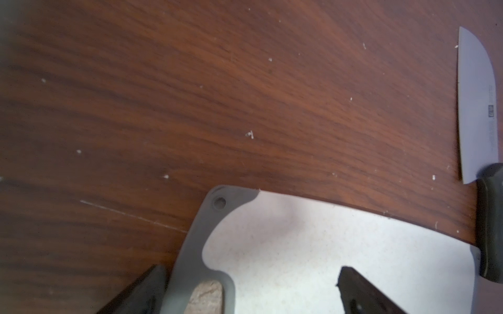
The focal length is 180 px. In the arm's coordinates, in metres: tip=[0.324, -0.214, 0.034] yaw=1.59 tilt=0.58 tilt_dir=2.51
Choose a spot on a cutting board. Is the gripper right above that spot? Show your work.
Cutting board: pixel (275, 244)
Going straight down, the gripper lands at: (244, 256)
Offset right in the picture ≈ 0.020 m
Offset up in the picture ≈ 0.003 m
Picture right, in the arm's axes = (cos(yaw), sin(yaw)) = (cos(1.59), sin(1.59)) = (-0.019, 1.000)
Picture up, in the arm's axes = (-sin(yaw), cos(yaw)) = (-1.000, -0.019)
Move = offset right × picture right + offset up × picture up = 0.020 × (-0.019, 1.000) + 0.003 × (-1.000, -0.019) = (-0.003, 0.020) m
Target = tip + move = (0.324, -0.214) + (-0.003, 0.020) = (0.321, -0.194) m
Length of the move = √((-0.003)² + 0.020²) = 0.02022 m
Lined up (within 0.02 m)? 0.02022 ≥ 0.02, so no
